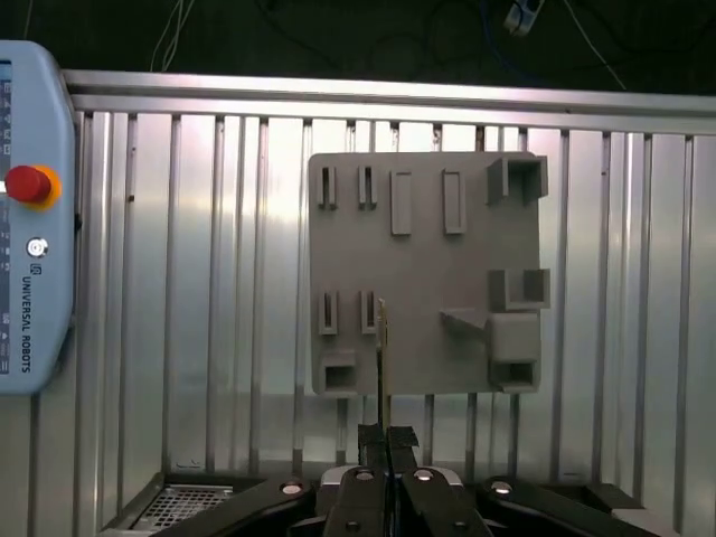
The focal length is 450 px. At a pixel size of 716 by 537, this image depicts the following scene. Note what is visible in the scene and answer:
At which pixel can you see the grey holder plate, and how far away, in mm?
(436, 269), 398 mm

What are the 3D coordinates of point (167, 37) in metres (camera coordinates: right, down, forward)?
(-0.533, -0.671, 1.239)

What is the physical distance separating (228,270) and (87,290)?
13.0 centimetres

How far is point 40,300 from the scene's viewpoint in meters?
0.363

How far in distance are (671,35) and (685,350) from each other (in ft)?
4.235

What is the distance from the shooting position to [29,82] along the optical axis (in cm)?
36.5

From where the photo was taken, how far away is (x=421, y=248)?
39.8cm

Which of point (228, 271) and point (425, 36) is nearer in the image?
point (228, 271)

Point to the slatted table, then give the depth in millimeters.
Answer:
[201, 280], 402 millimeters

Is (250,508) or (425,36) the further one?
(425,36)

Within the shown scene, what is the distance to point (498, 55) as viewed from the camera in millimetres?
1254

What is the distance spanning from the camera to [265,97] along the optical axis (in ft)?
1.337

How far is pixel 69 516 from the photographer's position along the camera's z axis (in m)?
0.395

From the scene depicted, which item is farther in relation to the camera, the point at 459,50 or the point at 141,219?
the point at 459,50

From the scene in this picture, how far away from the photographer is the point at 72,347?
397mm

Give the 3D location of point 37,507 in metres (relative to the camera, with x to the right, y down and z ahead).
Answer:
(-0.287, 0.210, 0.395)

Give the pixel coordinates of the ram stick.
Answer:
[383,347]

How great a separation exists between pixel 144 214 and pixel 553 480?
17.63 inches

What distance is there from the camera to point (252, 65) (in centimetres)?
124.0

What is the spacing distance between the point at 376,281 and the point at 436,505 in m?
0.302
